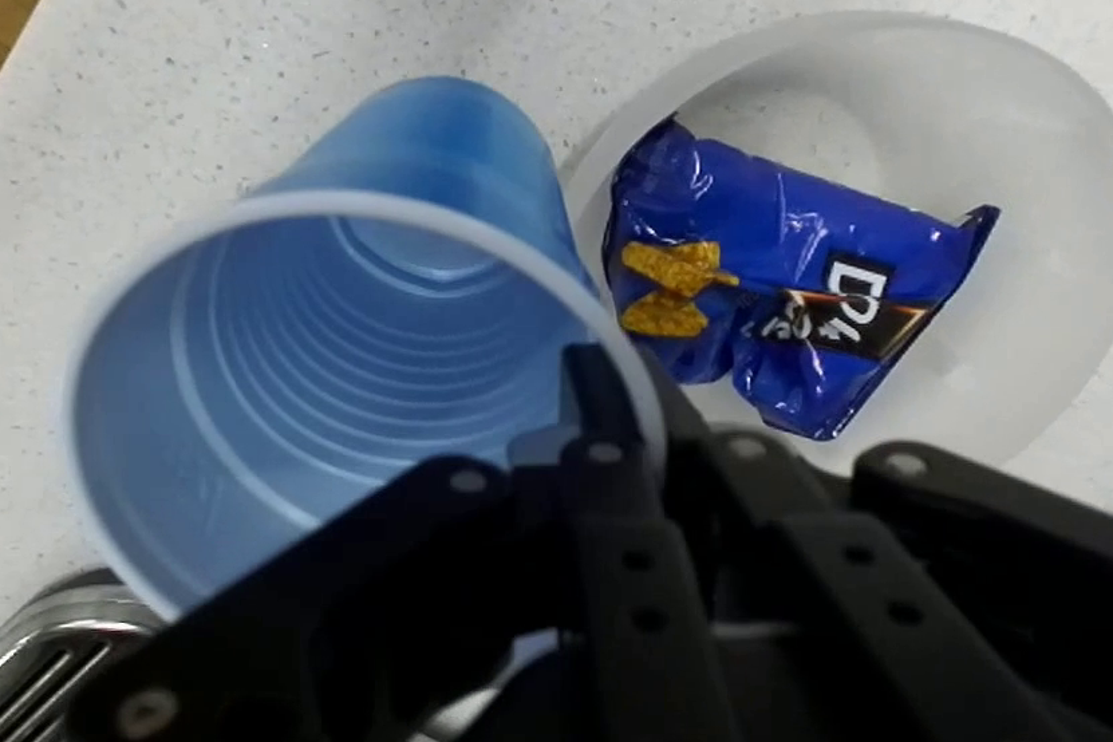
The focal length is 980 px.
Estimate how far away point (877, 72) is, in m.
0.373
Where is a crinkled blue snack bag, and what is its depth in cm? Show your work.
Pixel: (790, 261)
Edge pixels: (603, 241), (924, 329)
Span in the image = sqrt((924 - 603)**2 + (329 - 241)**2) = 333 px
Real span ~ 12.2 cm
Depth = focal length * real span / span in the image = 980 * 12.2 / 333 = 35.9 cm
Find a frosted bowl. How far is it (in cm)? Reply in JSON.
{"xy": [1072, 248], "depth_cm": 39.5}
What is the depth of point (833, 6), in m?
0.363
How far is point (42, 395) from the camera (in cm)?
43.6
